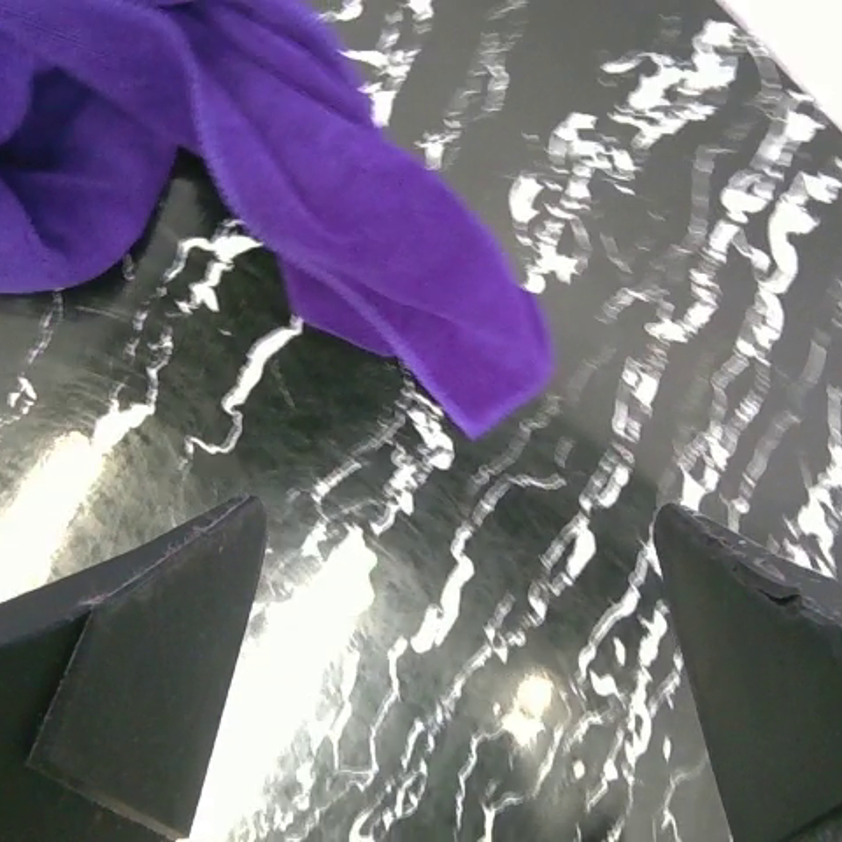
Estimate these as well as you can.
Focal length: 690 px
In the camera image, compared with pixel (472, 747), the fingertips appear higher.
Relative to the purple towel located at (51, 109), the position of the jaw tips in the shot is lower.
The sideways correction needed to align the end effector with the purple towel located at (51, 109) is 0.156 m left.
